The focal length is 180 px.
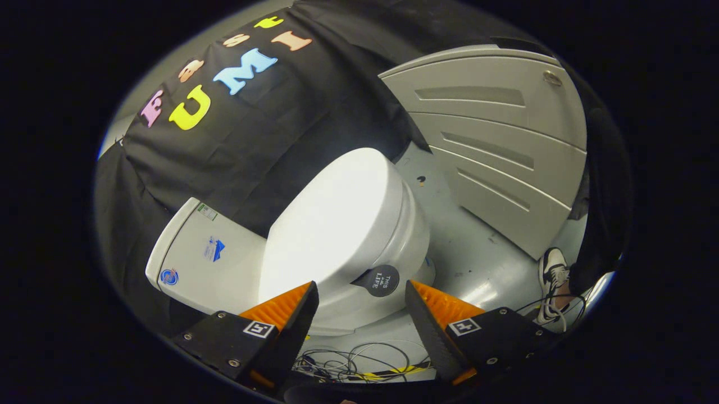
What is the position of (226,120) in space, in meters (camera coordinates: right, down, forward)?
(-0.740, -0.545, 0.649)

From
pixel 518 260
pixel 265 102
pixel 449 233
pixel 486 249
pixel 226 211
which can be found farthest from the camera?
pixel 226 211

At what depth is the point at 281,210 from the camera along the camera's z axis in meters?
1.008

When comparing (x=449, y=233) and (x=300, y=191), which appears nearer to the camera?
(x=449, y=233)

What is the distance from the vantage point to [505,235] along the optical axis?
41.3cm

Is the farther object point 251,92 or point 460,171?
point 251,92

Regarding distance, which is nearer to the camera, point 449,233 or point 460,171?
point 460,171

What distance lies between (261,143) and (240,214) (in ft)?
1.596

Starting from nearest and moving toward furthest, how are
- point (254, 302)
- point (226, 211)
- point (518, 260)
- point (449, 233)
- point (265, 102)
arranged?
point (254, 302) < point (518, 260) < point (449, 233) < point (265, 102) < point (226, 211)

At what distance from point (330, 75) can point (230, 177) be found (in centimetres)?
83.7

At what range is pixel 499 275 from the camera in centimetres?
40.1

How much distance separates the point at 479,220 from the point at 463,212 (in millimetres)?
68

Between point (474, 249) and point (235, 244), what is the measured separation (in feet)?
2.230

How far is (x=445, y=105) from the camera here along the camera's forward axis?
0.235 metres

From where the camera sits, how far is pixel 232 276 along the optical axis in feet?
0.970

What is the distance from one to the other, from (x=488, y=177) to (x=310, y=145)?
2.758 ft

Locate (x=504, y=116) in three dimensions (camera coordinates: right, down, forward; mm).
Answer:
(177, -136, 153)

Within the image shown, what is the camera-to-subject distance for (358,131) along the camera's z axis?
92.0 cm

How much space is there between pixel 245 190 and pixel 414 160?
3.063 feet

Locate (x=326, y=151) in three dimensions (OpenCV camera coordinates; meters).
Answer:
(-0.208, -0.356, 0.920)

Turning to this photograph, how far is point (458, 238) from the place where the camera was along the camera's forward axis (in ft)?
1.807

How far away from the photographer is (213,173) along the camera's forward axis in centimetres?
75.5

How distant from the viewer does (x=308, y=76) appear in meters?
0.675
